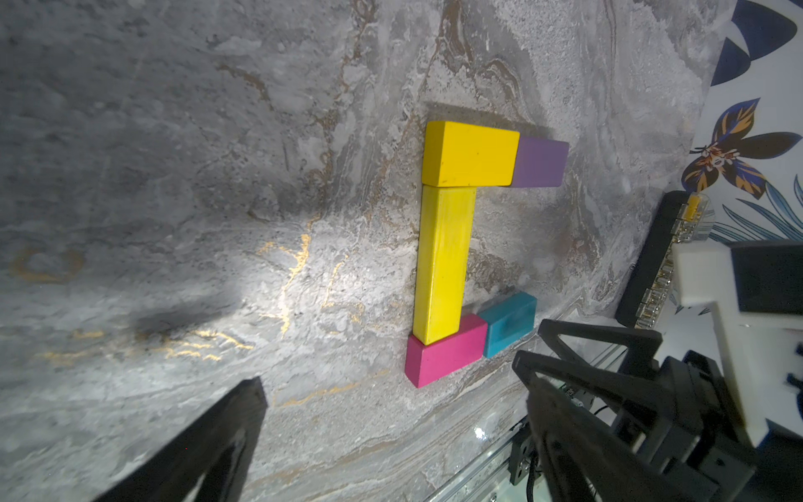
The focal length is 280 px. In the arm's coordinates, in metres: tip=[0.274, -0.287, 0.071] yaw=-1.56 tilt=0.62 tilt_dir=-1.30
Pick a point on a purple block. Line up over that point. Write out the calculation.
Purple block: at (542, 155)
Going straight down, the gripper lands at: (328, 312)
Error right in the image ≈ 0.145 m
Error up in the image ≈ 0.067 m
Image right, in the arm's axes = (cos(yaw), sin(yaw)) = (cos(-1.56), sin(-1.56)) = (0.011, -1.000)
Image up, in the arm's axes = (-sin(yaw), cos(yaw)) = (1.000, 0.011)
Move = error right × image right + error up × image up = 0.145 × (0.011, -1.000) + 0.067 × (1.000, 0.011) = (0.069, -0.144) m
Goal = tip + move = (0.274, -0.287) + (0.069, -0.144) = (0.343, -0.431) m
Distance to move = √(0.069² + (-0.144)²) = 0.160 m
Lined up before the move (within 0.02 m)? 0.160 ≥ 0.02, so no
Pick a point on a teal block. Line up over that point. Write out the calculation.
Teal block: at (508, 318)
Going straight down, the gripper lands at: (328, 312)
Error right in the image ≈ 0.135 m
Error up in the image ≈ -0.044 m
Image right, in the arm's axes = (cos(yaw), sin(yaw)) = (cos(-1.56), sin(-1.56)) = (0.011, -1.000)
Image up, in the arm's axes = (-sin(yaw), cos(yaw)) = (1.000, 0.011)
Move = error right × image right + error up × image up = 0.135 × (0.011, -1.000) + (-0.044) × (1.000, 0.011) = (-0.043, -0.135) m
Goal = tip + move = (0.274, -0.287) + (-0.043, -0.135) = (0.231, -0.422) m
Distance to move = √((-0.043)² + (-0.135)²) = 0.142 m
Lined up before the move (within 0.02 m)? 0.142 ≥ 0.02, so no
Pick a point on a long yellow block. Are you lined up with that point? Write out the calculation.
Long yellow block: at (447, 204)
Going straight down, the gripper lands at: (328, 312)
Error right in the image ≈ 0.064 m
Error up in the image ≈ 0.046 m
Image right, in the arm's axes = (cos(yaw), sin(yaw)) = (cos(-1.56), sin(-1.56)) = (0.011, -1.000)
Image up, in the arm's axes = (-sin(yaw), cos(yaw)) = (1.000, 0.011)
Move = error right × image right + error up × image up = 0.064 × (0.011, -1.000) + 0.046 × (1.000, 0.011) = (0.047, -0.063) m
Goal = tip + move = (0.274, -0.287) + (0.047, -0.063) = (0.321, -0.350) m
Distance to move = √(0.047² + (-0.063)²) = 0.079 m
Lined up (within 0.02 m)? 0.079 ≥ 0.02, so no
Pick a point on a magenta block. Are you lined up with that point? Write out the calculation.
Magenta block: at (436, 359)
Going straight down, the gripper lands at: (328, 312)
Error right in the image ≈ 0.061 m
Error up in the image ≈ -0.048 m
Image right, in the arm's axes = (cos(yaw), sin(yaw)) = (cos(-1.56), sin(-1.56)) = (0.011, -1.000)
Image up, in the arm's axes = (-sin(yaw), cos(yaw)) = (1.000, 0.011)
Move = error right × image right + error up × image up = 0.061 × (0.011, -1.000) + (-0.048) × (1.000, 0.011) = (-0.047, -0.062) m
Goal = tip + move = (0.274, -0.287) + (-0.047, -0.062) = (0.227, -0.349) m
Distance to move = √((-0.047)² + (-0.062)²) = 0.078 m
Lined up (within 0.02 m)? 0.078 ≥ 0.02, so no
